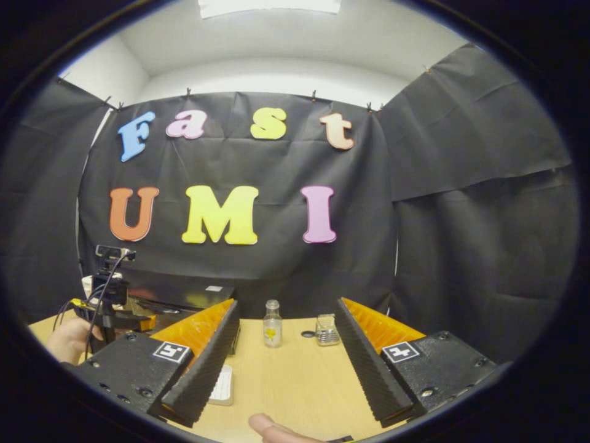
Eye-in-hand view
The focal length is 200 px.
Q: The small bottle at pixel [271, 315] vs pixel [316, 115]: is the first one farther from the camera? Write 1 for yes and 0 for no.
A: 0
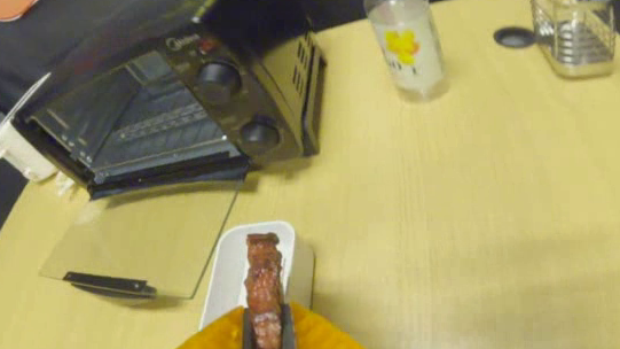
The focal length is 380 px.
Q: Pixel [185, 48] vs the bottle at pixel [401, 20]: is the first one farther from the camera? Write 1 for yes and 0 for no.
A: 0
